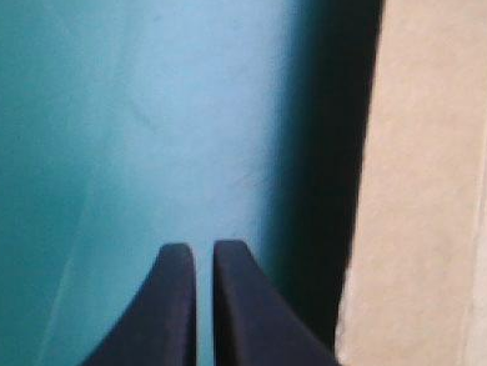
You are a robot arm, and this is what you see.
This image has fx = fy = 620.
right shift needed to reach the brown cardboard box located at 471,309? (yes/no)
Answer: Yes
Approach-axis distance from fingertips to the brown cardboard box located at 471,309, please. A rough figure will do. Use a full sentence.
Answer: Looking down the gripper's axis, the fingertips are behind the brown cardboard box located at 471,309 by 14 centimeters.
